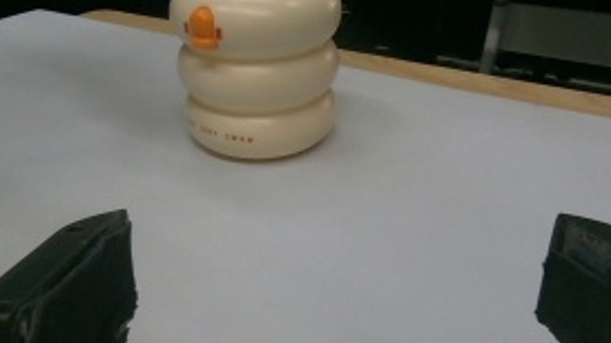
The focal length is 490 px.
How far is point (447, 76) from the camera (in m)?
0.471
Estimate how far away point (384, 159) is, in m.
0.310
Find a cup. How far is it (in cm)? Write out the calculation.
Position in the image: (257, 59)
Edge pixels: (179, 63), (337, 63)
Size in the image = 337 − 179 = 158 px
Real size ≈ 9.5 cm
Depth = focal length × real size ÷ size in the image = 490 × 9.5 ÷ 158 = 29.5 cm
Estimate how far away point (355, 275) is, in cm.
22.7
